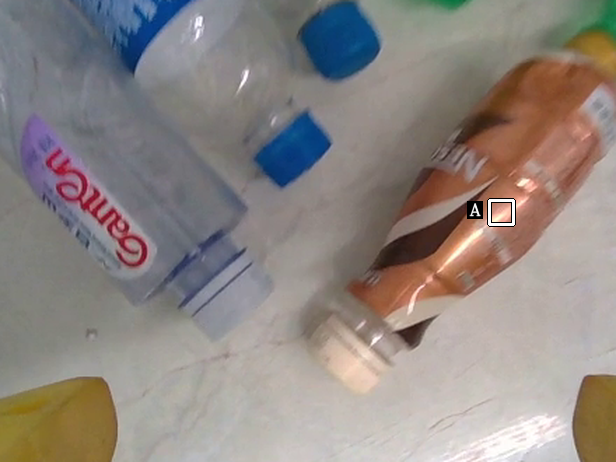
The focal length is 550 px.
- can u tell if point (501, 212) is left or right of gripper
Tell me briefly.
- Confirmed: right.
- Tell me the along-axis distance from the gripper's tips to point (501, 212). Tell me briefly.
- About 11.9 centimeters.
